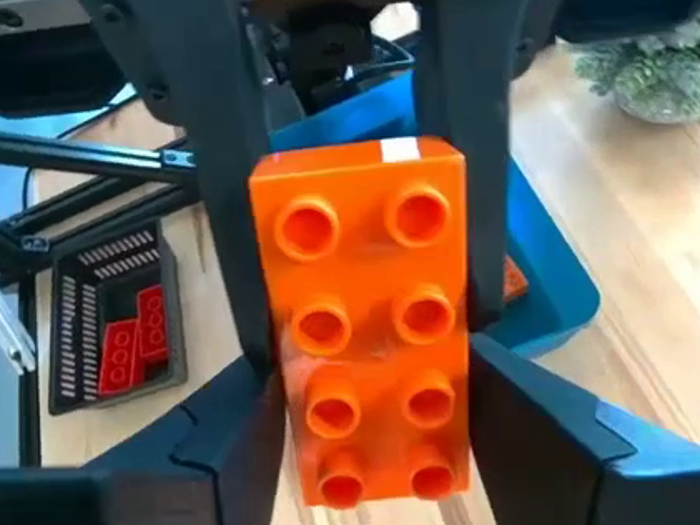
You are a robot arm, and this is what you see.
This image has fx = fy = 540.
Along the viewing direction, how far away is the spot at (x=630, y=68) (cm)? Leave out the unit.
38.6
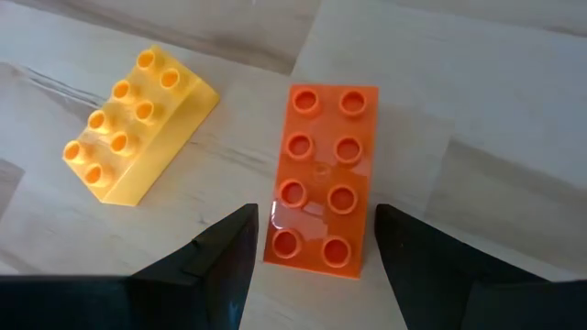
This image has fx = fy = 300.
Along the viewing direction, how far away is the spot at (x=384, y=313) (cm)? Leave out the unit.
10.2
